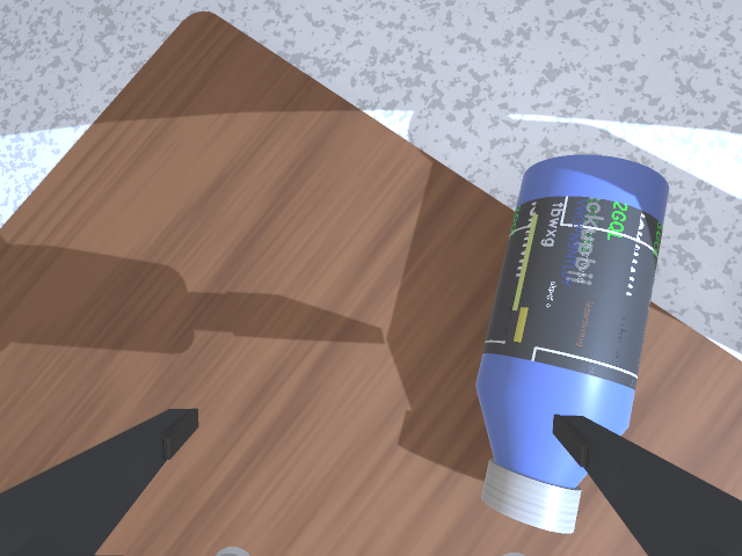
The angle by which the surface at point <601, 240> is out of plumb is 87°.
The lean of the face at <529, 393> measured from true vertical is 64°.
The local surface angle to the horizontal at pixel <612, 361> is 27°.
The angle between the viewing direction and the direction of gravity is 15°.
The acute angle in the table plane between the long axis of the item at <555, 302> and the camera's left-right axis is 75°.
